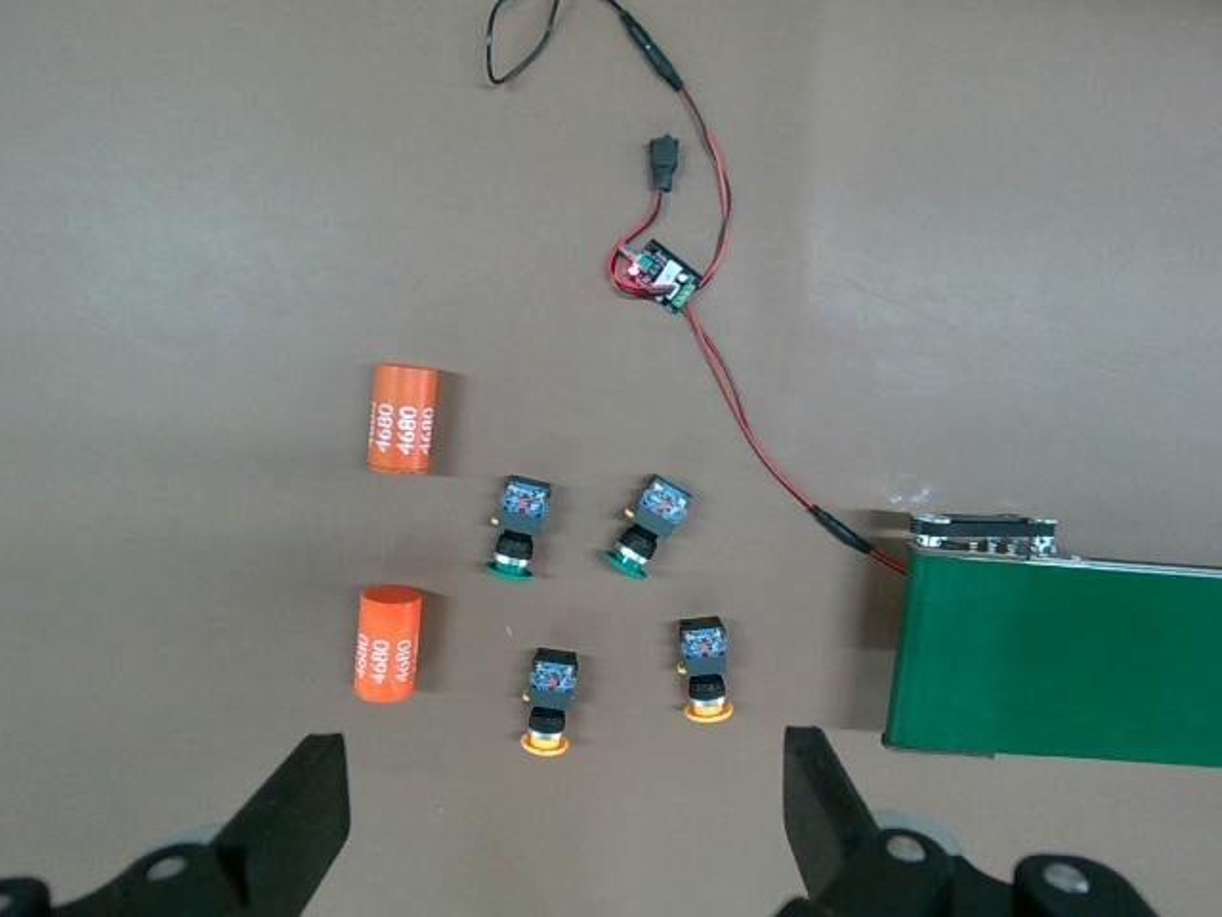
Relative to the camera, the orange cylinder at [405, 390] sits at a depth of 54.0 centimeters.
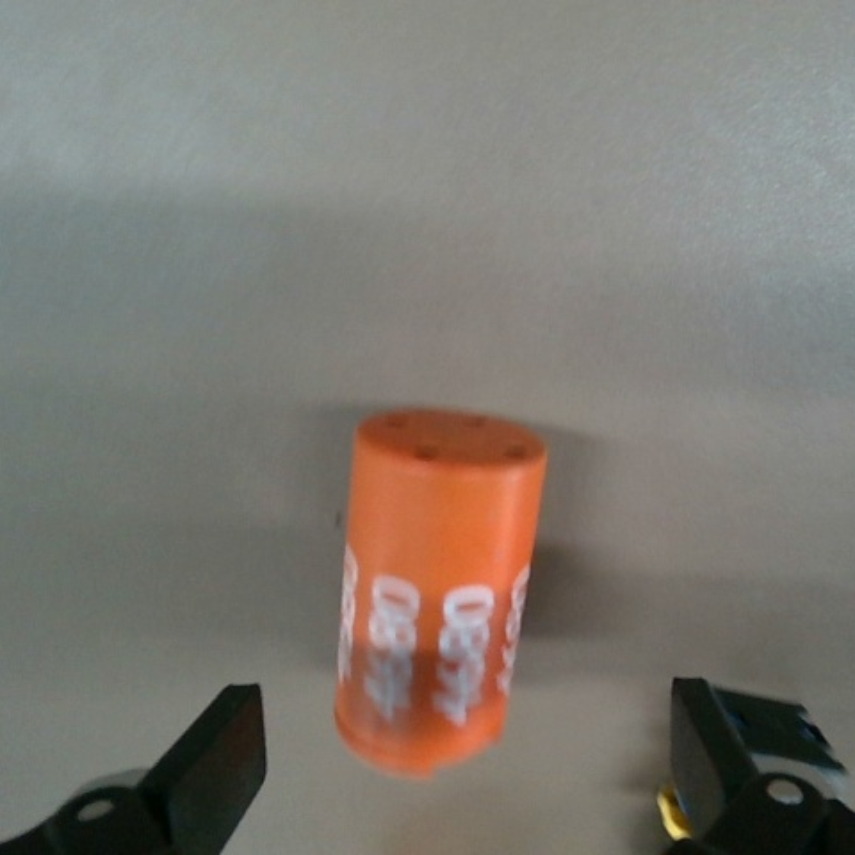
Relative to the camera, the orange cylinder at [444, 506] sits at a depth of 14.9 centimeters.
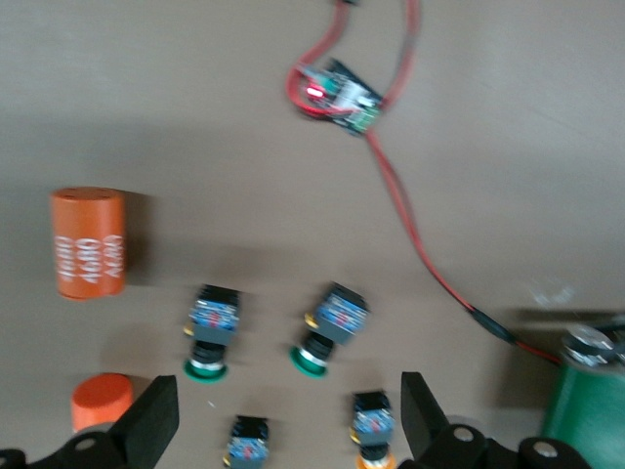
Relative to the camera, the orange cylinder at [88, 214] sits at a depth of 27.0 centimeters.
